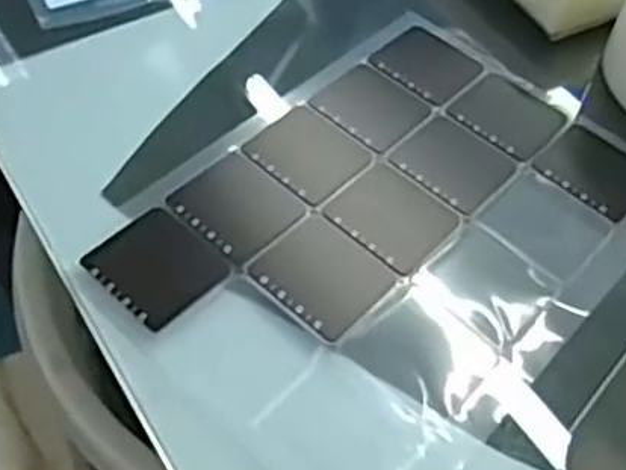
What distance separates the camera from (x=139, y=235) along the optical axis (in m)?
0.42

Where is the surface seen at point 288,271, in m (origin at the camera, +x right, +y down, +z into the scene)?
(-0.012, 0.017, 0.414)

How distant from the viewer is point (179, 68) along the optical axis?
0.50 meters

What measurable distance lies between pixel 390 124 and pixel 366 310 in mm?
124

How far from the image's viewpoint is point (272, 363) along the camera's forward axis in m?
0.39

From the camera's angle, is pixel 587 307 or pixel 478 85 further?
pixel 478 85

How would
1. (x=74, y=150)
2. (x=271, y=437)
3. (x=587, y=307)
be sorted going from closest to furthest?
(x=271, y=437) → (x=587, y=307) → (x=74, y=150)

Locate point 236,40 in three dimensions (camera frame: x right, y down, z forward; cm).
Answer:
(-4.6, -11.9, 51.5)

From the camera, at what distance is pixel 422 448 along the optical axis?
0.37 m

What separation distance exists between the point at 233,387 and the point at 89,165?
0.488ft

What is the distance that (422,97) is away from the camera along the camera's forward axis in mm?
493

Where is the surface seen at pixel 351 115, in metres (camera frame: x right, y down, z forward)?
(0.022, -0.067, 0.480)

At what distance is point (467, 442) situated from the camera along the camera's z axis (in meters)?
0.37

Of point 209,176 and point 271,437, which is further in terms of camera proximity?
point 209,176

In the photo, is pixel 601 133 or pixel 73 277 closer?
pixel 73 277

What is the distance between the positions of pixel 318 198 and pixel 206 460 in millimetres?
144

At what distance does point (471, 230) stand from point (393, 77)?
111 millimetres

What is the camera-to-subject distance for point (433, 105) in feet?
1.61

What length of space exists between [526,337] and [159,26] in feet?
0.94

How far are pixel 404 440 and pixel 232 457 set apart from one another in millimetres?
72

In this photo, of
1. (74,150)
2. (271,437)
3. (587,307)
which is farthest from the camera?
(74,150)

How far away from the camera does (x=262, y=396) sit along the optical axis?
15.00 inches

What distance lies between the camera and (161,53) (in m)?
0.51
